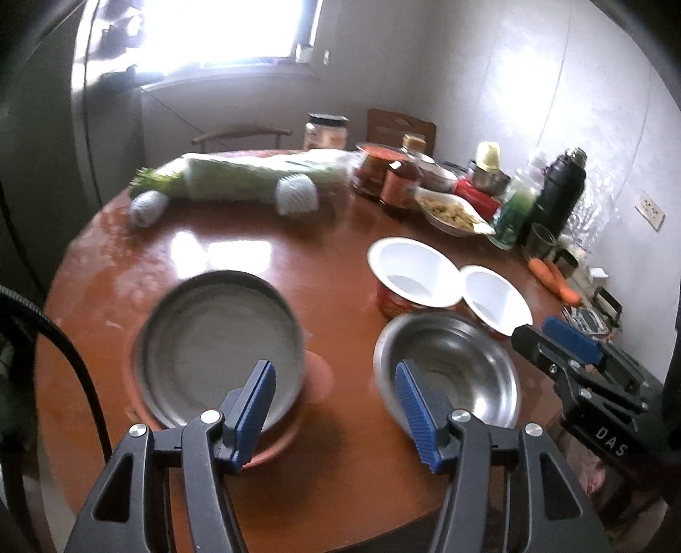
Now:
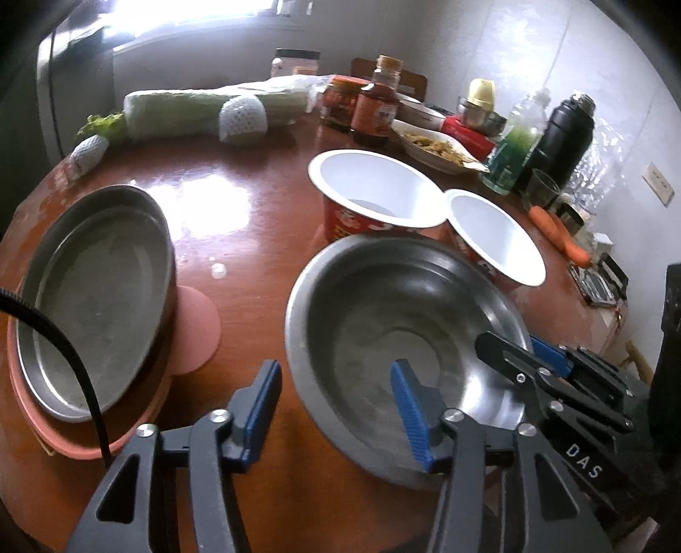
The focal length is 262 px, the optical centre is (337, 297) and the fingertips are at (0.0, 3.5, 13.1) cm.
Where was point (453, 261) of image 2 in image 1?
[466, 326]
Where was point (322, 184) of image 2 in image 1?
[379, 273]
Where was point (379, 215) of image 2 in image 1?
[418, 298]
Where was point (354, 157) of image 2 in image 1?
[398, 247]
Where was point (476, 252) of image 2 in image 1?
[481, 319]
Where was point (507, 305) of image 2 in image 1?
[503, 354]
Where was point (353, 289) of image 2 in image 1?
[406, 348]
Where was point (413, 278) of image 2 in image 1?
[442, 338]
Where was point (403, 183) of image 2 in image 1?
[430, 264]
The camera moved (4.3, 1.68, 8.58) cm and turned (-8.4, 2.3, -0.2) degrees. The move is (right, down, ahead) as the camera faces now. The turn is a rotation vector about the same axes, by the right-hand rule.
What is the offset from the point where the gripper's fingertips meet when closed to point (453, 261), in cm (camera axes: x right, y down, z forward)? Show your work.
Match in image 1: (466, 326)
Lens distortion: too large to triangulate
Depth ≈ 16.0 cm
Right of the camera ≈ 7.6 cm
Down from the camera ≈ -2.4 cm
From the fingertips = (right, down, depth) - fingertips = (7.6, -2.4, 16.0) - (0.0, 3.5, 13.1) = (7.6, -5.9, 2.9) cm
Between the fingers? no
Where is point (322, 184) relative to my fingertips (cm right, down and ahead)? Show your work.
Match in image 1: (379, 273)
Lens distortion: too large to triangulate
Depth ≈ 15.8 cm
Right of the camera ≈ -1.0 cm
Down from the camera ≈ -7.3 cm
From the fingertips = (right, down, depth) - fingertips = (-1.0, -7.3, 15.8) - (0.0, 3.5, 13.1) = (-1.0, -10.8, 2.7) cm
Between the fingers? no
